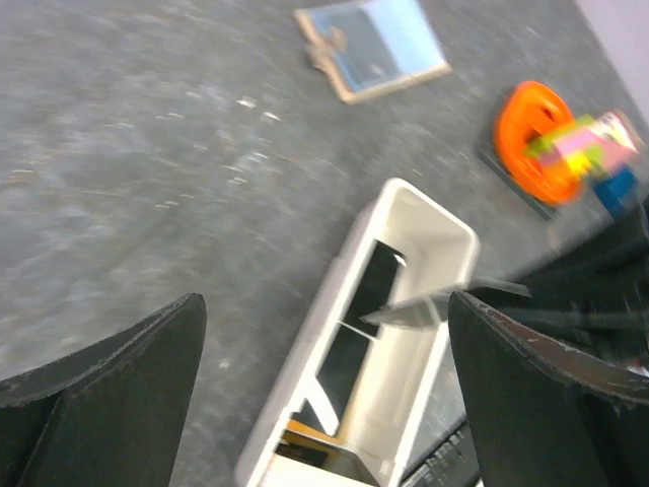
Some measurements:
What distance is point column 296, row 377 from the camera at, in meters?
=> Depth: 0.301 meters.
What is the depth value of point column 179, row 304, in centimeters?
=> I'd say 12.6 centimeters.
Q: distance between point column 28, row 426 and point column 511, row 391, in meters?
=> That's roughly 0.089 meters.
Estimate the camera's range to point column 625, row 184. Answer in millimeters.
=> Estimated at 573 millimeters.
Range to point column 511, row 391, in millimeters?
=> Point column 511, row 391 sits about 94 millimeters away.
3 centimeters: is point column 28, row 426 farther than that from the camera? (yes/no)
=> Yes.
